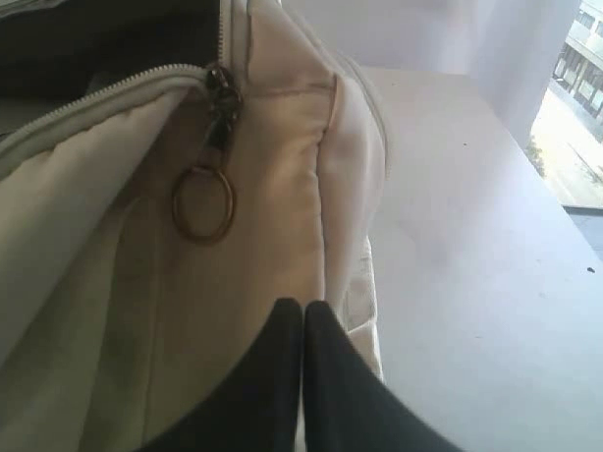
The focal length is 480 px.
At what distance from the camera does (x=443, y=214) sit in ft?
1.398

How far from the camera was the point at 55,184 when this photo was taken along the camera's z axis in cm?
15.3

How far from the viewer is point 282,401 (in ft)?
0.250

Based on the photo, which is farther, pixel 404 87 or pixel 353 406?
pixel 404 87

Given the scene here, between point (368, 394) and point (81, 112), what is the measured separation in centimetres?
13.0

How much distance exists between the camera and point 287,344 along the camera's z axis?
3.69 inches

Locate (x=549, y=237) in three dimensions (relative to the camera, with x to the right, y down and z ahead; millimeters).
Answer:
(210, 9, 414)

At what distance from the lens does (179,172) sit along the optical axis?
7.26 inches

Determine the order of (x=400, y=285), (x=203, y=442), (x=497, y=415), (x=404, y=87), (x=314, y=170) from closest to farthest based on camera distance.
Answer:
(x=203, y=442), (x=314, y=170), (x=497, y=415), (x=400, y=285), (x=404, y=87)

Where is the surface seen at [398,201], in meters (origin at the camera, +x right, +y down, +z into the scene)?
(0.087, -0.022, 0.435)

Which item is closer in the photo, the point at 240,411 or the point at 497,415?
the point at 240,411

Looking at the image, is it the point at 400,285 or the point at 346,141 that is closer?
the point at 346,141

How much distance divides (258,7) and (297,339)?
120mm

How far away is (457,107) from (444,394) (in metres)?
0.429

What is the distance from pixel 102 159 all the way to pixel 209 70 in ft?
0.153

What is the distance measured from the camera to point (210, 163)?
18.1cm

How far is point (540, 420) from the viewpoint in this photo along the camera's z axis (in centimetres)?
27.7

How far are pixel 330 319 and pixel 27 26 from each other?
30.8 centimetres

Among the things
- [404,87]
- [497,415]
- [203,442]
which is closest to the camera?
[203,442]

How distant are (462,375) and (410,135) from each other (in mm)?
312

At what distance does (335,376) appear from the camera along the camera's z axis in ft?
0.273

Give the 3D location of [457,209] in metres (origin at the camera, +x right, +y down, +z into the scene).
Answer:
(0.139, -0.015, 0.433)

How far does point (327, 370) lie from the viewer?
0.085 metres
